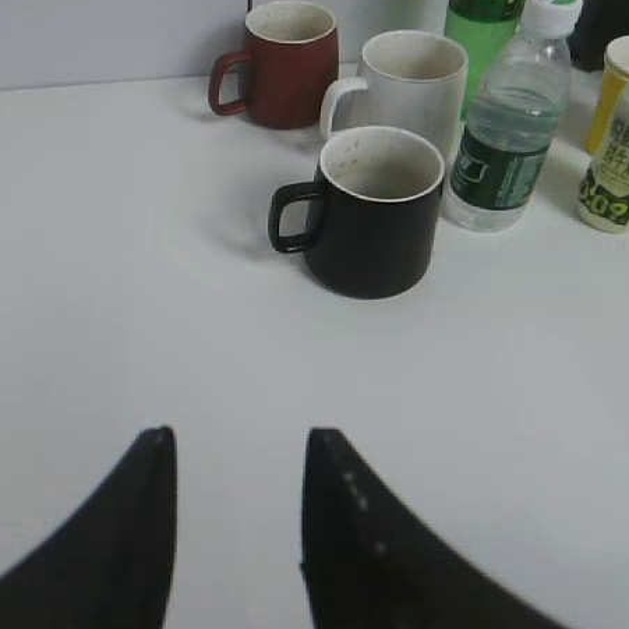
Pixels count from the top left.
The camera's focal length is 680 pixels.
1. fingertips—the bottle at x=516, y=112 distance? [cm] Roughly is fine. Reply in plain English.
I estimate 41 centimeters.
2. Do you know how far the fingertips are from the cup at x=364, y=241? [cm] Roughly is fine. Reply in plain English.
Approximately 34 centimeters.
